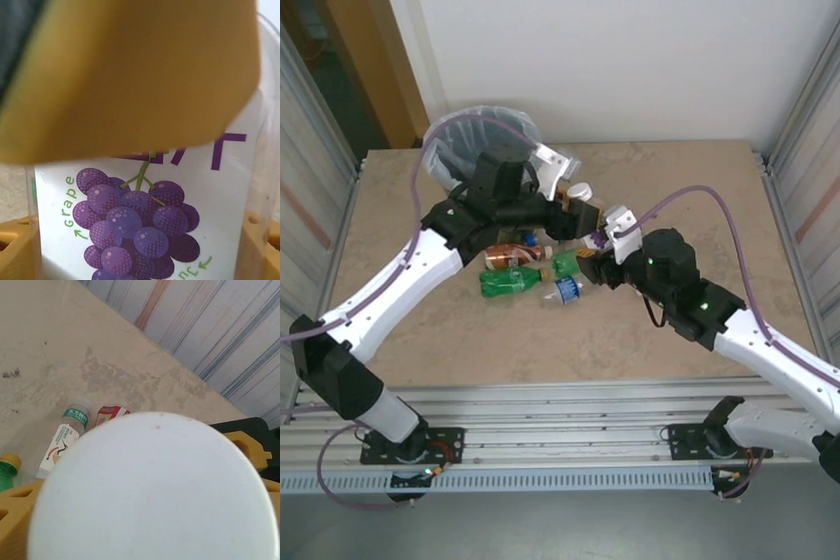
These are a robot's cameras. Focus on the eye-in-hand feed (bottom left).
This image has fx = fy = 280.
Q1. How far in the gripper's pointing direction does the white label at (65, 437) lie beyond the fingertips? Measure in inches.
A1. Approximately 9.6 inches

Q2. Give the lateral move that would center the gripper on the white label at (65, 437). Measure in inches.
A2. Left by 4.2 inches

